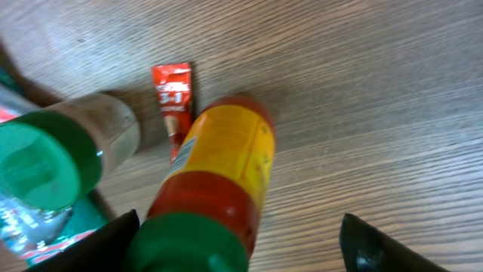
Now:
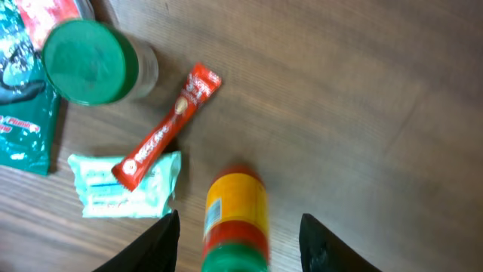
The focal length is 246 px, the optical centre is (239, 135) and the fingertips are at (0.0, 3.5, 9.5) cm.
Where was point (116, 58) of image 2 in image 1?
[48, 148]
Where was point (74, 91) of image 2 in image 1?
[51, 200]
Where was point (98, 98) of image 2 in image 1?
[71, 192]
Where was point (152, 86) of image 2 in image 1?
[135, 126]
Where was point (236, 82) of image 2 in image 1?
[206, 51]
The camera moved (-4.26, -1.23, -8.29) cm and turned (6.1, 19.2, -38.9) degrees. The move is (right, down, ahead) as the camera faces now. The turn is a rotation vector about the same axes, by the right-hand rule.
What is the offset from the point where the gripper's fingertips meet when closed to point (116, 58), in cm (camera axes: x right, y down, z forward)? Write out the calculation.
Match in image 1: (48, 148)
Lens distortion: small
With the camera's turn undone = (48, 148) rotated by (-6.1, -19.2, 38.9) degrees = (-79, -22)
Shift in x = -79 - 116 = -195 px
Pixels from centre = -79 - 239 = -318 px
Depth = (focal length · move right - pixels from centre · move ahead) / shift = (246 · (-4.26) - (-318) · (-8.29)) / (-195) = (-1047.96 - 2636.22) / (-195) = -3684.18 / (-195) = 18.9 cm
Right of the camera = (x - centre x) · depth / focal length = (116 - 239) · 18.9 / 246 = -9.4 cm
Down from the camera = (y - centre y) · depth / focal length = (58 - 135) · 18.9 / 246 = -5.9 cm
Offset = (right, down, depth) - fingertips = (-9.4, -5.9, 18.9) - (0.0, 3.5, 9.5) = (-9.4, -9.4, 9.4) cm
Between the fingers? no
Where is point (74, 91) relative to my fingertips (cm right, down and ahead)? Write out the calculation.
Match in image 1: (51, 200)
Lens distortion: small
With the camera's turn undone = (51, 200) rotated by (-6.1, -19.2, 38.9) degrees = (-141, 30)
Shift in x = -141 - 74 = -215 px
Pixels from centre = -141 - 239 = -380 px
Depth = (focal length · move right - pixels from centre · move ahead) / shift = (246 · (-4.26) - (-380) · (-8.29)) / (-215) = (-1047.96 - 3150.2) / (-215) = -4198.16 / (-215) = 19.5 cm
Right of the camera ≈ -13.3 cm
Down from the camera ≈ -3.5 cm
Offset = (right, down, depth) - fingertips = (-13.3, -3.5, 19.5) - (0.0, 3.5, 9.5) = (-13.3, -7.0, 10.0) cm
Between the fingers? no
